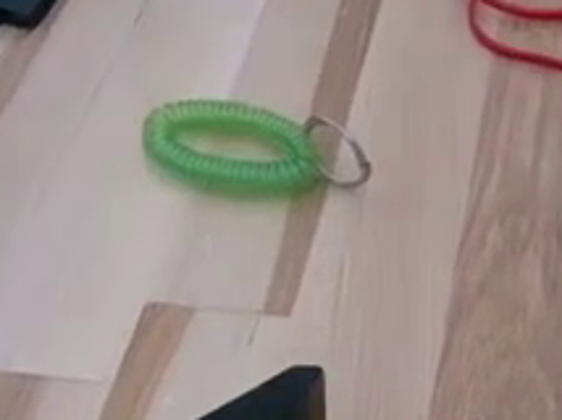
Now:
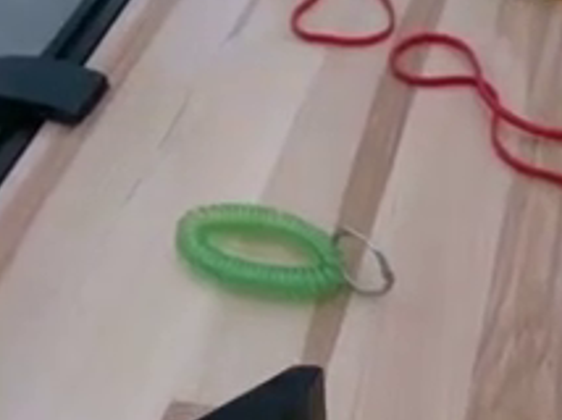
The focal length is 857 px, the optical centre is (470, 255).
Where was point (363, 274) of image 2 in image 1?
[339, 165]
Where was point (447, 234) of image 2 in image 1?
[426, 122]
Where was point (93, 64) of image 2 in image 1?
out of view
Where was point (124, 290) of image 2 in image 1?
[92, 193]
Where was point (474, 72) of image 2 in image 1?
out of view
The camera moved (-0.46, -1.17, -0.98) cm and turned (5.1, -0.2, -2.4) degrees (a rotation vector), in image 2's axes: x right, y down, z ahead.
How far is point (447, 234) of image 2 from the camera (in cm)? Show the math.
Same point in image 1: (426, 122)
Lens distortion: small
Without the rotation = (426, 122) rotated by (-5.1, 0.2, 2.4) degrees = (433, 198)
Disparity in y = 198 - 234 = -36 px
Pixels from centre = 198 - 255 = -57 px
Depth = (focal length * move down - pixels from centre * move ahead) / disparity = (857 * (-1.17) - (-57) * (-0.98)) / (-36) = (-1002.69 - 55.86) / (-36) = -1058.55 / (-36) = 29.4 cm
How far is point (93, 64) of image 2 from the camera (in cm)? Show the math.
Same point in image 1: out of view, so can't triangulate
Estimated depth: about 35.5 cm
